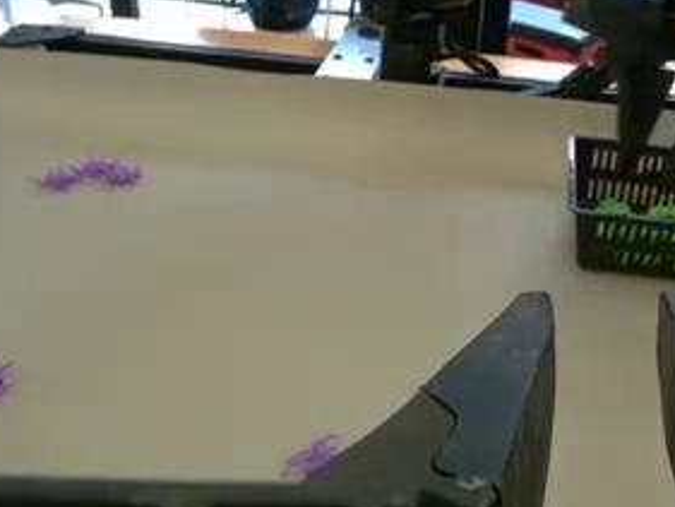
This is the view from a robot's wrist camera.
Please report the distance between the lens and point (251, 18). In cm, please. 320.7 cm or so.
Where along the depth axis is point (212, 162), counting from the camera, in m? Its depth is about 0.626 m.
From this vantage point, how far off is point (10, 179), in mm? Roughly 603 mm.
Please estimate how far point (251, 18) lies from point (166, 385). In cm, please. They're about 296.6 cm apart.
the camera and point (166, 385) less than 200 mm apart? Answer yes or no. No.
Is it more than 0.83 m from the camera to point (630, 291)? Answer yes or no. No.
